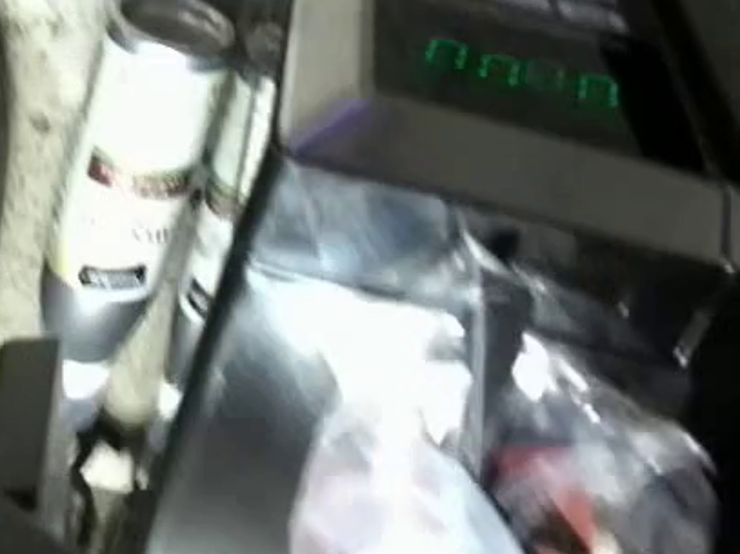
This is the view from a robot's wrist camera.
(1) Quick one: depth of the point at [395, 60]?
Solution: About 11.3 inches.
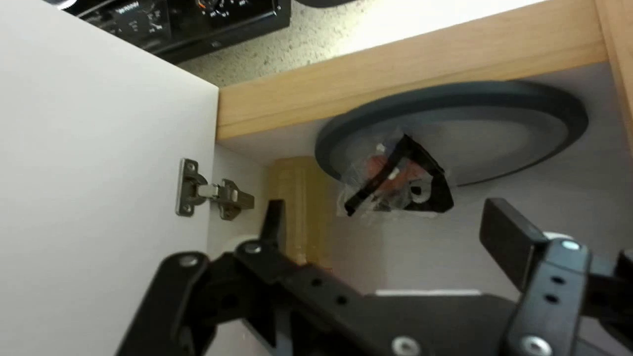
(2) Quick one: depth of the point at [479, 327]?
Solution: About 3.3 inches.
